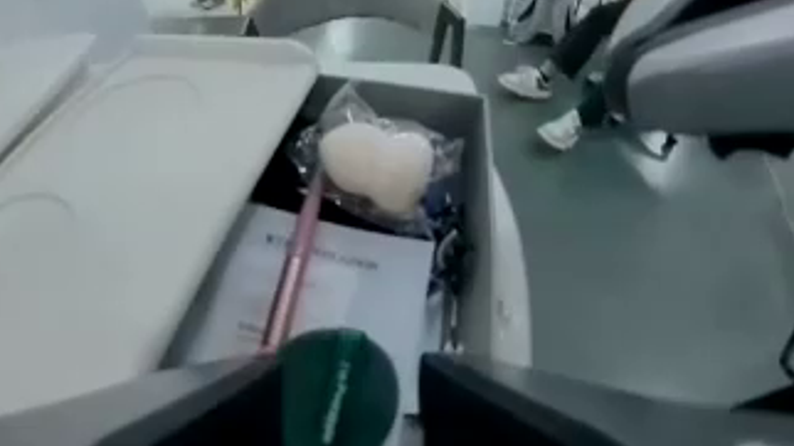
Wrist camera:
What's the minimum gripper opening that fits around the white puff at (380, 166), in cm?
3.4 cm
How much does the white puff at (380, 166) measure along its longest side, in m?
0.053 m
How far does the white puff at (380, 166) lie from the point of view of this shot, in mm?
176 mm
